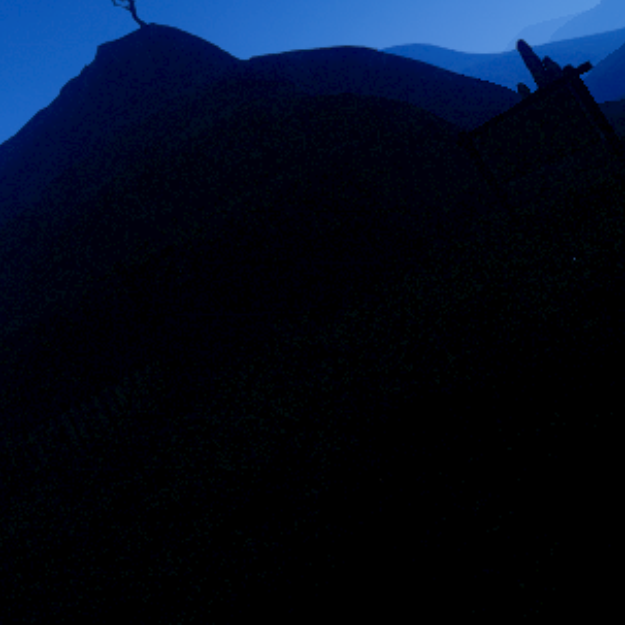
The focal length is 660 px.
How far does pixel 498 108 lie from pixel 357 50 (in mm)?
8978

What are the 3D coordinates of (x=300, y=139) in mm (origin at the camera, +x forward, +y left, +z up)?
(20840, 401, 5576)

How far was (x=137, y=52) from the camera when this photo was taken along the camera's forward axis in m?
41.5

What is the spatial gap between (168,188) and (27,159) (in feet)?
81.3

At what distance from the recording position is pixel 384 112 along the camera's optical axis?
20.4 metres

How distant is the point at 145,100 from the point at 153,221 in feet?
67.3

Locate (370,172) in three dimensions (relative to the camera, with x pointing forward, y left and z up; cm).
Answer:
(1831, -156, 390)

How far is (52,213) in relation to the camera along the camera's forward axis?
91.9 ft

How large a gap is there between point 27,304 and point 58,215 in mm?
6794

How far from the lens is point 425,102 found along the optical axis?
3749cm

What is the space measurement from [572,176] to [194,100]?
18.9 meters

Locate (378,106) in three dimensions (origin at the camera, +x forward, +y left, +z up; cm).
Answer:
(2074, -207, 655)

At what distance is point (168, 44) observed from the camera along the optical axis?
40.4 m

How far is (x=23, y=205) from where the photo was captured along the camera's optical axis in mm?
33545

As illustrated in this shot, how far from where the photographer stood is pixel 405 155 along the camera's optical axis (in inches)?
757

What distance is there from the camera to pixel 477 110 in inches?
1412

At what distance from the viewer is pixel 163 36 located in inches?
1611
